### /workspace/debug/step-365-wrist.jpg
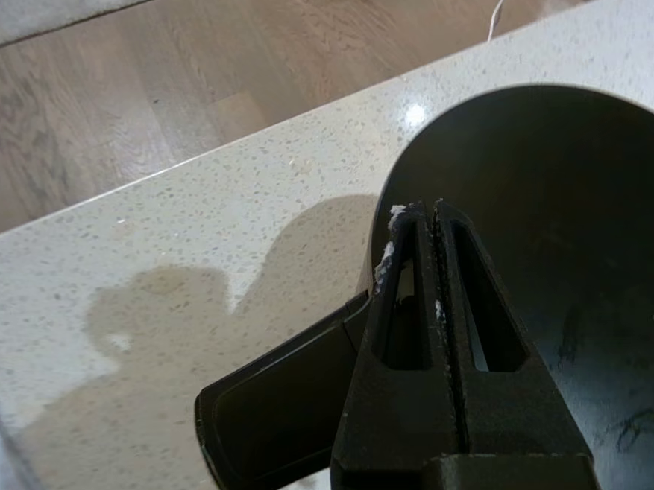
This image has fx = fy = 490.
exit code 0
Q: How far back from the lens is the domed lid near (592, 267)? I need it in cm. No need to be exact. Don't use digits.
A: eleven centimetres
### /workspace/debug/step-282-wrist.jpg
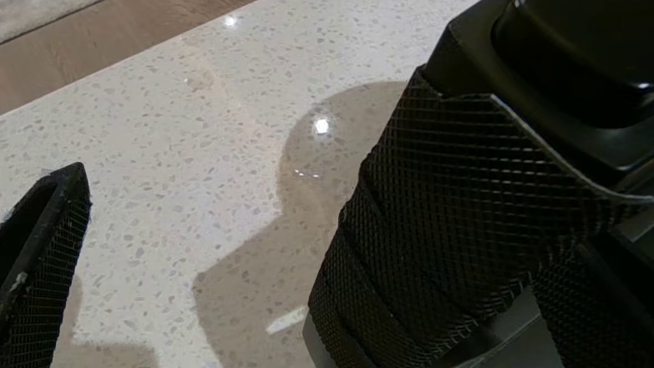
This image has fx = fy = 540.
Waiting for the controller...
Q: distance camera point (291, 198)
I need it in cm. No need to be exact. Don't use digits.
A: twenty-six centimetres
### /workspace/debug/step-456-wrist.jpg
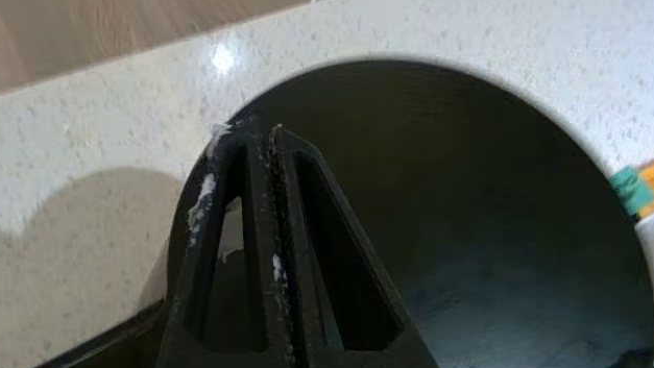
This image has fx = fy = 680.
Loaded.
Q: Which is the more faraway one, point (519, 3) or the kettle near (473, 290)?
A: point (519, 3)
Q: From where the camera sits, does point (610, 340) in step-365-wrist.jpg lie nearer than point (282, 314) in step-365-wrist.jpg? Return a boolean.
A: true
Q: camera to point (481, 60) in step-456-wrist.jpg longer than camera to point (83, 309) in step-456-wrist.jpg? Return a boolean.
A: true
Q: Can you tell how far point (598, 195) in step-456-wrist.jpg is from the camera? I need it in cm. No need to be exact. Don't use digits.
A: seventeen centimetres
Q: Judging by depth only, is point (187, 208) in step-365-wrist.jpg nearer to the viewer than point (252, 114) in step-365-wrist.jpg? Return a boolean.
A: true
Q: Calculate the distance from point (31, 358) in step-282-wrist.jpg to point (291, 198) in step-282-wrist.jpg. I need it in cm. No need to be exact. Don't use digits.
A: eighteen centimetres
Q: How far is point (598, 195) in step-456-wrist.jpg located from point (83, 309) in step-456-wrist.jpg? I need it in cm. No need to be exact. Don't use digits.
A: twenty-five centimetres
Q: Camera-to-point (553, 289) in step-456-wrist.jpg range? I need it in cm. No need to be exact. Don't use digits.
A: sixteen centimetres
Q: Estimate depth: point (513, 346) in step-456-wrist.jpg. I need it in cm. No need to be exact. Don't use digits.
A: fifteen centimetres
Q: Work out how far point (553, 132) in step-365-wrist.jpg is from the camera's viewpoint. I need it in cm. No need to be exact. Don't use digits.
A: twelve centimetres
